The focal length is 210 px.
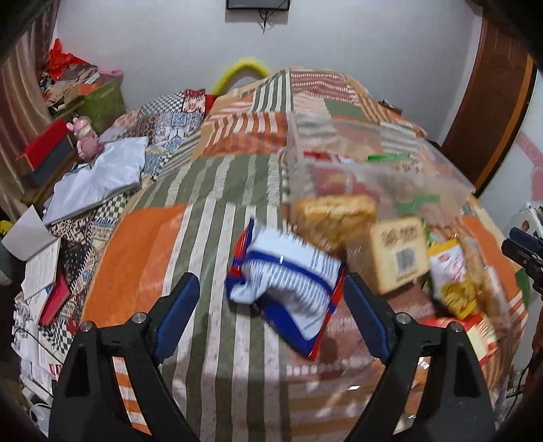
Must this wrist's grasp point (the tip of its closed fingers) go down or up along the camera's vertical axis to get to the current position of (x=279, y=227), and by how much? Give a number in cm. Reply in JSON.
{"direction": "up", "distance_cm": 2.6}

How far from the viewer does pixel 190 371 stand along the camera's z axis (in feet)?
0.390

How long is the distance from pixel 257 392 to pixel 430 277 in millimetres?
189

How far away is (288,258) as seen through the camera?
150 millimetres

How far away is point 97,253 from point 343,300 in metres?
0.543

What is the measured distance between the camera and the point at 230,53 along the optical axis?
108.4 centimetres

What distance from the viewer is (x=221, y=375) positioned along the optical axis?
0.120m

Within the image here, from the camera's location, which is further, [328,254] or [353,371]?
[328,254]

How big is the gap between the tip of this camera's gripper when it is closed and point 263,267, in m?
0.012

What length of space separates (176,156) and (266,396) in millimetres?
488

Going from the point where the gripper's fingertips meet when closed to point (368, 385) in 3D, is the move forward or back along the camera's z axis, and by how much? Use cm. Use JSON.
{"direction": "back", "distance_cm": 1.8}

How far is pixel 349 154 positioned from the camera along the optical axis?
36.3 centimetres

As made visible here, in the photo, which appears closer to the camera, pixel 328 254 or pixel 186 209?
pixel 328 254

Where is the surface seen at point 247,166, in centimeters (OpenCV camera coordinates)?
(-3.4, -7.2, 27.9)

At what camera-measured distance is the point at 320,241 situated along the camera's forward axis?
0.602 ft

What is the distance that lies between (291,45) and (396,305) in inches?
62.16

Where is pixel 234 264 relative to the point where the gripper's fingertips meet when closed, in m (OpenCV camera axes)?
(-0.030, 0.001, 0.029)

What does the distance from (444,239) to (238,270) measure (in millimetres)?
270

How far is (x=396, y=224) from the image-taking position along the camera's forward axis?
153mm

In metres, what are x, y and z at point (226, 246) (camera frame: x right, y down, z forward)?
(-0.045, 0.026, 0.200)

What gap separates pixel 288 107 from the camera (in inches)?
16.85

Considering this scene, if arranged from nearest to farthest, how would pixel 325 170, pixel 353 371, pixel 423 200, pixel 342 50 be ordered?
pixel 353 371 < pixel 325 170 < pixel 423 200 < pixel 342 50

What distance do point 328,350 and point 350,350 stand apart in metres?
0.019

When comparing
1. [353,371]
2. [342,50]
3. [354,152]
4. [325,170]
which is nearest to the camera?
[353,371]

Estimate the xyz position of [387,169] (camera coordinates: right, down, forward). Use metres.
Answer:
(0.113, -0.049, 0.179)

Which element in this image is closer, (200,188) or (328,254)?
(328,254)

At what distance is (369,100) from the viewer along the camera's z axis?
519 mm
